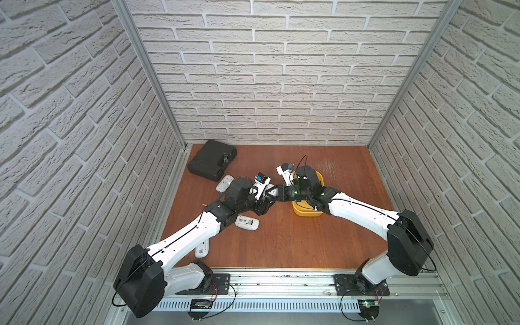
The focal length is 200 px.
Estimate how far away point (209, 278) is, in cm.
66.5
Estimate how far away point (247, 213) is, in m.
0.645
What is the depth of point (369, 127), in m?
1.159
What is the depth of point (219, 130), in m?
1.178
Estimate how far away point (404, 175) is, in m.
0.964
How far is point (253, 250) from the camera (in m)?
0.838
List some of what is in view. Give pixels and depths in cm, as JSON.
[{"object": "aluminium base rail", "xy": [287, 290], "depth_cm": 75.2}, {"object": "white mouse", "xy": [202, 251], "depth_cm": 81.5}, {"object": "black carrying case", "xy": [210, 162], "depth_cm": 107.0}]
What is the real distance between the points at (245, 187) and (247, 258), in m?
0.385
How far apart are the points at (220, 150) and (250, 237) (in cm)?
52.4
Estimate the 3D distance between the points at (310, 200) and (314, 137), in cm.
66.6
